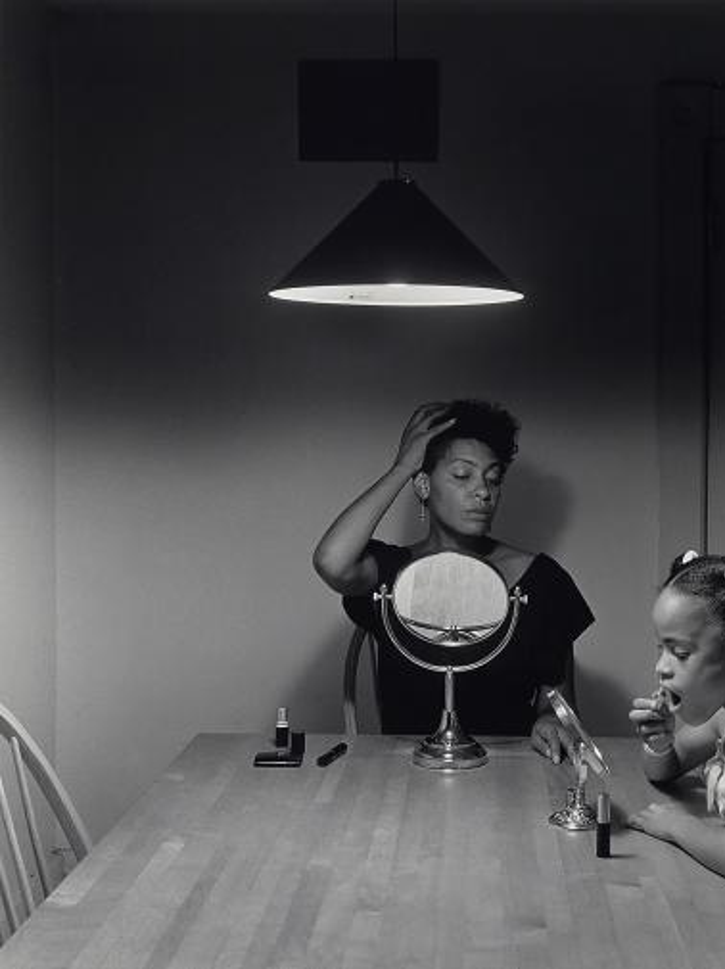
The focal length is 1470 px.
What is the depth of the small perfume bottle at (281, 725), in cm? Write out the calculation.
Edge pixels: (283, 707), (281, 748)
Real size ~ 7.5 cm
Size in the image = sqrt((283 - 281)**2 + (748 - 707)**2) = 41 px
Distance = focal length * real size / size in the image = 1470 * 7.5 / 41 = 268.9 cm
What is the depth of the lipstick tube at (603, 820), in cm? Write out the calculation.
Edge pixels: (603, 791), (603, 858)
Real size ~ 9.2 cm
Size in the image = 858 - 791 = 67 px
Distance = focal length * real size / size in the image = 1470 * 9.2 / 67 = 201.9 cm
